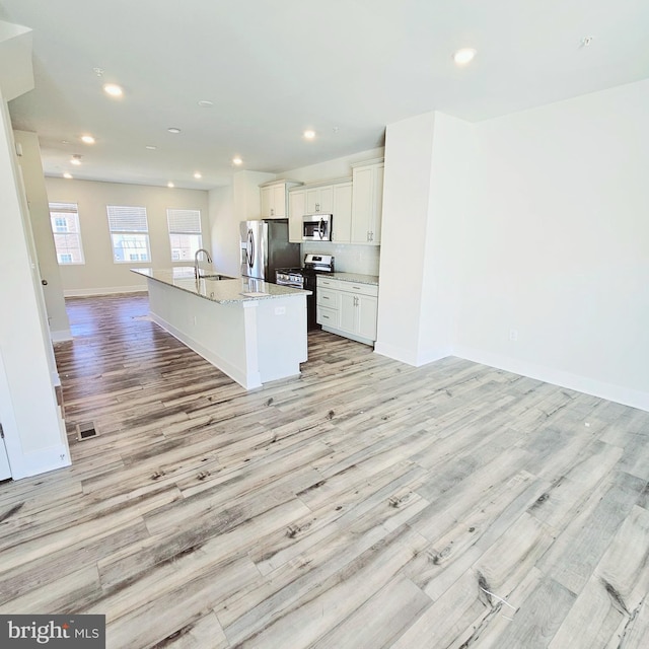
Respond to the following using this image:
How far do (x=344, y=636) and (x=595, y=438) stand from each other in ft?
7.89

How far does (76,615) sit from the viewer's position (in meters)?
1.40

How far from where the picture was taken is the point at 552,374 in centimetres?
366

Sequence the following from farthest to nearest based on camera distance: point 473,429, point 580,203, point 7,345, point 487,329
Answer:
point 487,329 → point 580,203 → point 473,429 → point 7,345

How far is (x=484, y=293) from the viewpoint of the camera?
4.18 m

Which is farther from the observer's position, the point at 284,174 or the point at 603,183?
the point at 284,174

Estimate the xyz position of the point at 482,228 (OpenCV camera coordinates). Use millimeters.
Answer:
(1815, -1103, 4059)

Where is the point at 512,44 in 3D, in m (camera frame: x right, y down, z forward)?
(1.25, -1.87, 2.35)

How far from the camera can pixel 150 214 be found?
928cm

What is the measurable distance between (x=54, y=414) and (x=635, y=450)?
12.9 feet

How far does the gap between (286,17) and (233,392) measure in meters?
2.88

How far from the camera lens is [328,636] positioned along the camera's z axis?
1.33 metres

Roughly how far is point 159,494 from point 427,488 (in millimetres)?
1587

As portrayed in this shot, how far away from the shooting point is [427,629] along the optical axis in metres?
1.36

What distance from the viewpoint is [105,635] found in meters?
1.33

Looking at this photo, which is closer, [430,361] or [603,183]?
[603,183]

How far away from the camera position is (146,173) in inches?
290

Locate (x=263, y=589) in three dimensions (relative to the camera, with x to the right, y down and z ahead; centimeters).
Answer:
(-26, 114, 151)

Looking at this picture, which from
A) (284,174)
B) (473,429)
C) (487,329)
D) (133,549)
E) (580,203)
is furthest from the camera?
(284,174)

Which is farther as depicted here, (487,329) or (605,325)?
(487,329)

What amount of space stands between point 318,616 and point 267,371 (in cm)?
242

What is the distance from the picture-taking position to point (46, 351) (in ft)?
7.18

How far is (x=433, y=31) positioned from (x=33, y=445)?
3.63m
